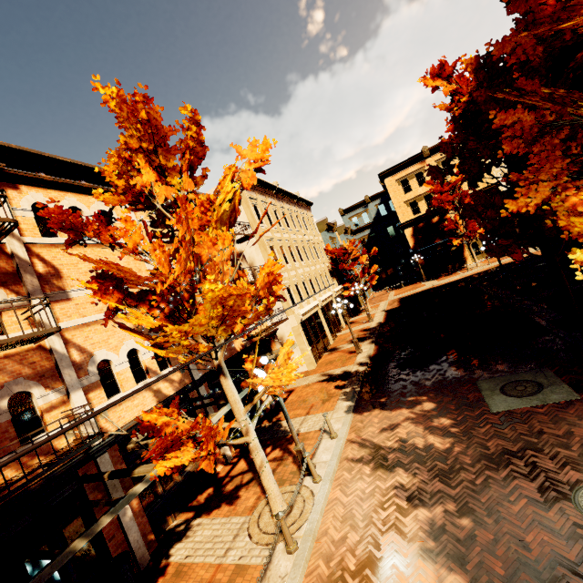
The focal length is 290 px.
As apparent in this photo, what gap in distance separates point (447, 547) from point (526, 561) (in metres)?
1.17

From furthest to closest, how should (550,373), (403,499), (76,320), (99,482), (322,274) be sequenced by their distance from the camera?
(322,274)
(550,373)
(76,320)
(99,482)
(403,499)

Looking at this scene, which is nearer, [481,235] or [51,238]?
[51,238]

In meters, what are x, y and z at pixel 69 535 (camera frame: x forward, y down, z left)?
(6.86, 5.74, 5.22)

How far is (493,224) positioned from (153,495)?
1489 cm

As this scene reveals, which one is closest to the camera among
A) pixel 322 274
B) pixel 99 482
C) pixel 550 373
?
pixel 99 482

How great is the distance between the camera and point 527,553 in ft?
15.4

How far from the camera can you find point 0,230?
683cm

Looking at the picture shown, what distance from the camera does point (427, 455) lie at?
7.65m

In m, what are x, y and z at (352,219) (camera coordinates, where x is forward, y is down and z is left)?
(51.41, -12.77, -10.84)

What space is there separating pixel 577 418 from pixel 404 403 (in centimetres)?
472

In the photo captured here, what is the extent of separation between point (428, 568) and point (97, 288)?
314 inches

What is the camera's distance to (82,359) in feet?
26.7

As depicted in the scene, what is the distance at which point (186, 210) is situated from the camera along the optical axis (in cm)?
540

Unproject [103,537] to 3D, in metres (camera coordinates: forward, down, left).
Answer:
(7.21, 6.10, 4.66)

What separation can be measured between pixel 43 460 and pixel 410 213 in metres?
39.9

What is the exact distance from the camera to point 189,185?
22.3 ft

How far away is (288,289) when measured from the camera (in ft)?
65.5

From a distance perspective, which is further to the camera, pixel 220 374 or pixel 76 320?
pixel 76 320

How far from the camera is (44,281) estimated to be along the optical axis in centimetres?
799

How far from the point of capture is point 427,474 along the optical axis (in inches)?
278

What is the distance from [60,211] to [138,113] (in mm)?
2604

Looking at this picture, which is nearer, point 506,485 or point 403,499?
point 506,485
